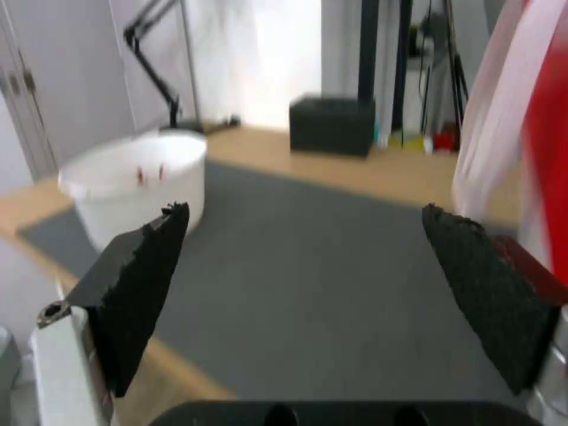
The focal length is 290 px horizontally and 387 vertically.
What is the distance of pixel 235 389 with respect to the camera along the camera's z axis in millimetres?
289

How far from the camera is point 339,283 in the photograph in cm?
38.8

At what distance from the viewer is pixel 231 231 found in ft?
1.662

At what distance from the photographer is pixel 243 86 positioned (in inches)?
39.76

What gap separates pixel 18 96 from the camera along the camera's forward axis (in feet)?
3.054

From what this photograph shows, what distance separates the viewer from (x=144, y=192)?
410 millimetres

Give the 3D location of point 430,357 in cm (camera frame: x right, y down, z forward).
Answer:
(15.1, 11.4, 29.7)

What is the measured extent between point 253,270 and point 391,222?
0.796 feet

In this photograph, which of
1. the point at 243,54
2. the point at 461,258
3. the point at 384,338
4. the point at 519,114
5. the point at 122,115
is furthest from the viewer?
the point at 122,115

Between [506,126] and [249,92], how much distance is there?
35.94 inches

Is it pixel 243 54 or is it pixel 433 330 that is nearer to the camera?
pixel 433 330

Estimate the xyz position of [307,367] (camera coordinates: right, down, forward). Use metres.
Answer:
(0.024, 0.123, 0.301)

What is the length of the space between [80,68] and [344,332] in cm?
125.6

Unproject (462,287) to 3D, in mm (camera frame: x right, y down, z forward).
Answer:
(64, 21, 103)

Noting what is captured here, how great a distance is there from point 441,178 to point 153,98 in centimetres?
111.6

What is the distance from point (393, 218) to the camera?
0.498 m

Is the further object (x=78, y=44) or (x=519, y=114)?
(x=78, y=44)

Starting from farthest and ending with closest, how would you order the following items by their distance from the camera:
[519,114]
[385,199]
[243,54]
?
1. [243,54]
2. [385,199]
3. [519,114]

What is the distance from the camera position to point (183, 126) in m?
0.974

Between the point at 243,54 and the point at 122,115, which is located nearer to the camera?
the point at 243,54

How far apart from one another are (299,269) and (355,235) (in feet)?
0.372

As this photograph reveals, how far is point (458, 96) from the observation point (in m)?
2.471

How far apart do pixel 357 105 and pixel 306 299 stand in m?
0.483
